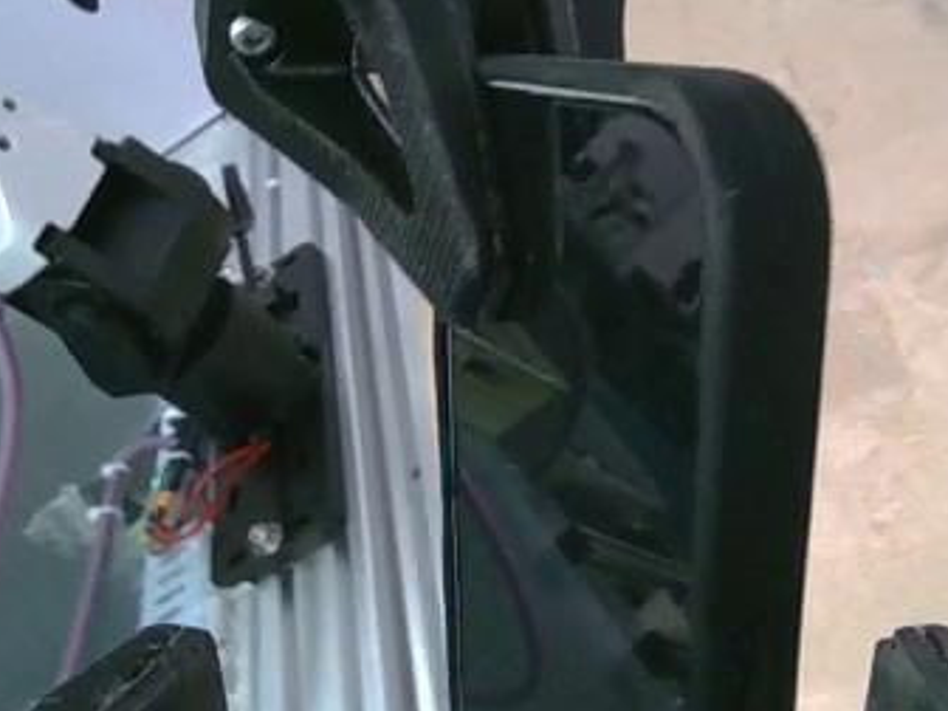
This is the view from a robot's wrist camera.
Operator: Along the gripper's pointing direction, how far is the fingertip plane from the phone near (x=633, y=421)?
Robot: 2.2 cm
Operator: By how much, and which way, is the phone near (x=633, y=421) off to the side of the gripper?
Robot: right 0.8 cm
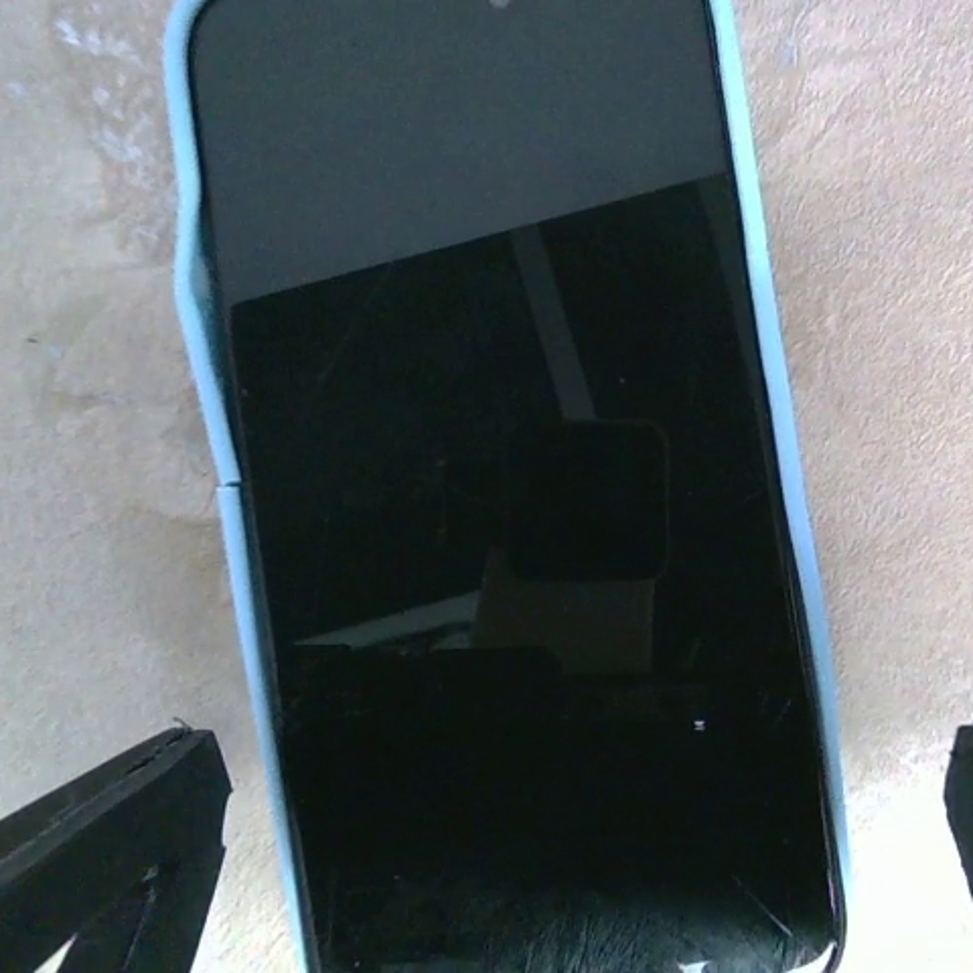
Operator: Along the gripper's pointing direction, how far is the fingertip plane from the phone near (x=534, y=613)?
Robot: 1.5 cm
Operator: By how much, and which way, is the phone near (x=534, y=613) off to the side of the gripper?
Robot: left 0.7 cm
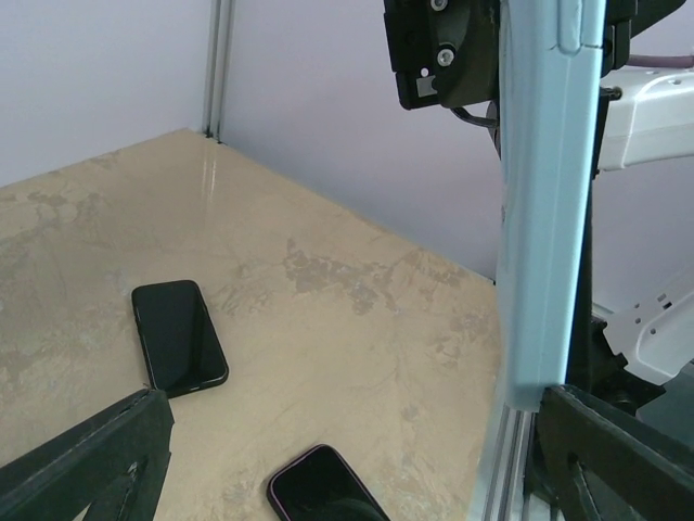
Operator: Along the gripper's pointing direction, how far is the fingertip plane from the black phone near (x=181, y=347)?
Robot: 29.1 cm
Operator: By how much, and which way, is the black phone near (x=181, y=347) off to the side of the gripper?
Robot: left 18.1 cm
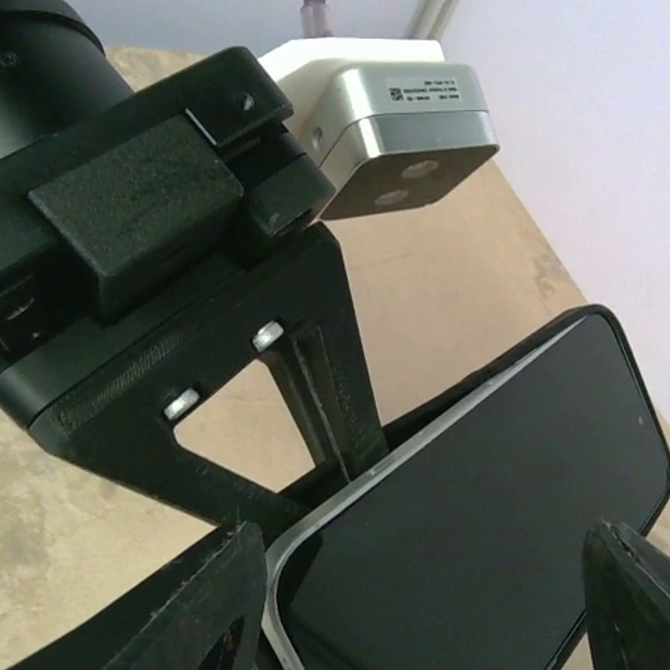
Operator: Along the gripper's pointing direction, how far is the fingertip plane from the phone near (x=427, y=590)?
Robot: 1.9 cm
